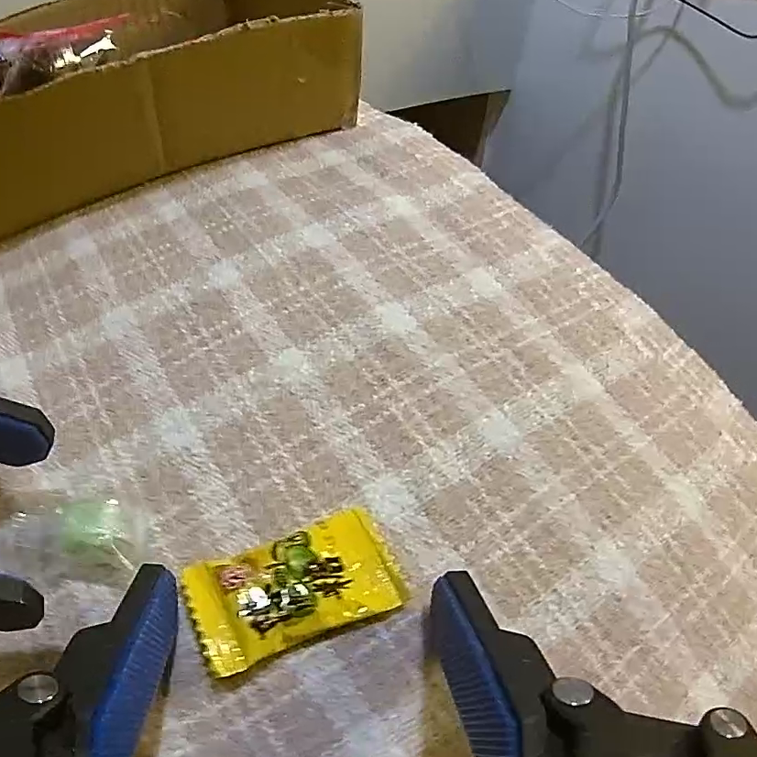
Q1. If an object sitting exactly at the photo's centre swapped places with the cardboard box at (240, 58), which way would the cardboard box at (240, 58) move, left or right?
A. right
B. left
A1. A

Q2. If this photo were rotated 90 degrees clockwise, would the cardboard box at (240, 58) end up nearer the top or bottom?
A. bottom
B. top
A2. B

